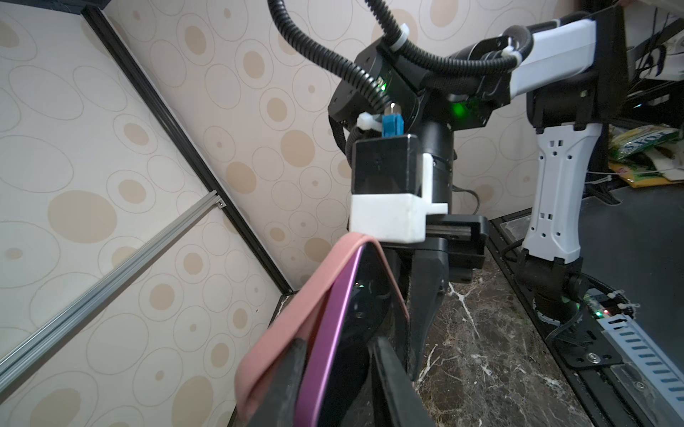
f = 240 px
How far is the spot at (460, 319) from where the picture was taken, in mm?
Approximately 535 mm.

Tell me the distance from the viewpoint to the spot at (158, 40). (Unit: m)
Somewhere near 0.636 m.

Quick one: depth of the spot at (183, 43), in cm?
I'd estimate 62.9 cm.

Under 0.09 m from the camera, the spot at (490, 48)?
No.

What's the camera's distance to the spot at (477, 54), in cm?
Its depth is about 20.1 cm.

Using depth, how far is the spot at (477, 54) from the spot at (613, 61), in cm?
Estimated: 22.1 cm.

